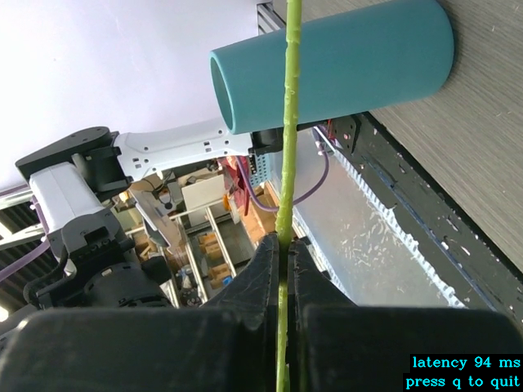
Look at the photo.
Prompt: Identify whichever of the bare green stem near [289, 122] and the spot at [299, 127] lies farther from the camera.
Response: The spot at [299, 127]

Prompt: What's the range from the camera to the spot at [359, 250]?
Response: 674 millimeters

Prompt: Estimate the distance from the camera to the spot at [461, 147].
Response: 344 millimeters

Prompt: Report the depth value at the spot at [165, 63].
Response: 771 millimeters

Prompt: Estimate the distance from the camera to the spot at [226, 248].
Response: 4151 millimeters

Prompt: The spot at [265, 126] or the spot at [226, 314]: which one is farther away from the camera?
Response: The spot at [265, 126]

